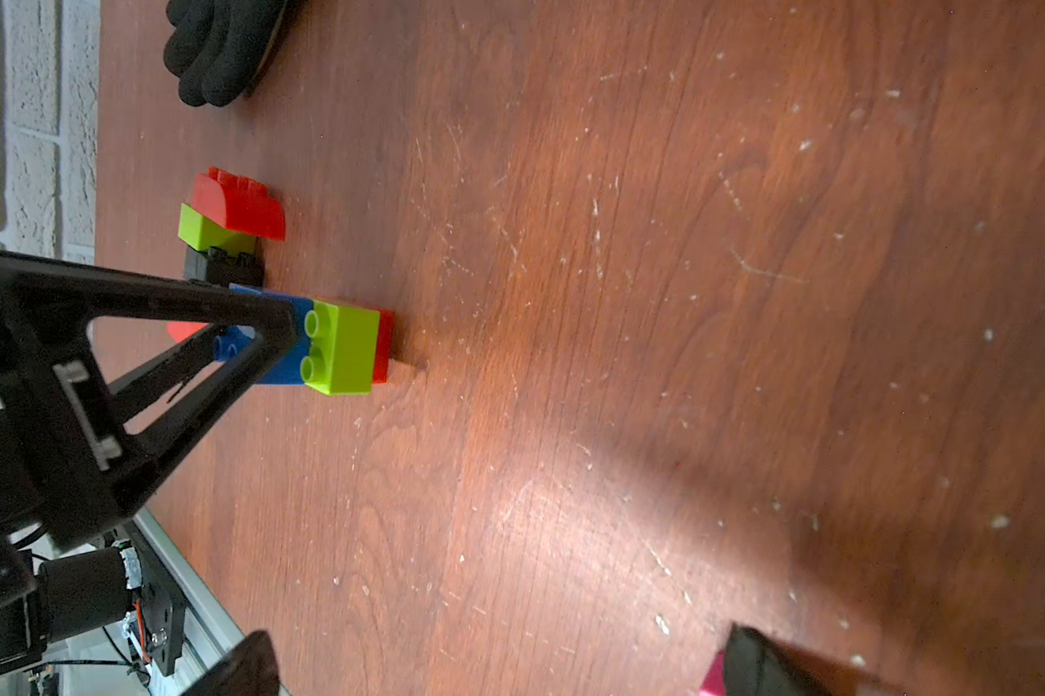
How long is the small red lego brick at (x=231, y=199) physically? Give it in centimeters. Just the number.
5.2
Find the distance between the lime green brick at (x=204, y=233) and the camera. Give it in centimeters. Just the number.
25.8
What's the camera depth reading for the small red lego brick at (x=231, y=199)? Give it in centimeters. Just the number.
23.9
